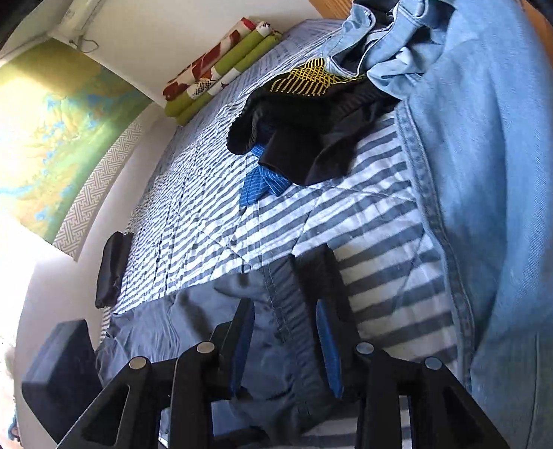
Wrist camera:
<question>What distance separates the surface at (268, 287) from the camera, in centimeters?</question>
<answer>approx. 15.7 cm</answer>
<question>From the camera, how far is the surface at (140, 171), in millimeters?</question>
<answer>approx. 1231 mm</answer>
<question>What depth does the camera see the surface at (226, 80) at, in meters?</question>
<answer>approx. 1.142 m</answer>
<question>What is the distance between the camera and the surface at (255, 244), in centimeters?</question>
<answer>approx. 24.9 cm</answer>
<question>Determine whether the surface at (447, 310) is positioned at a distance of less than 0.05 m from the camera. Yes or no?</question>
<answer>no</answer>
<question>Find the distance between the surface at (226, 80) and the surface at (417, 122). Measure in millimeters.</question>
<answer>approx. 1364 mm</answer>
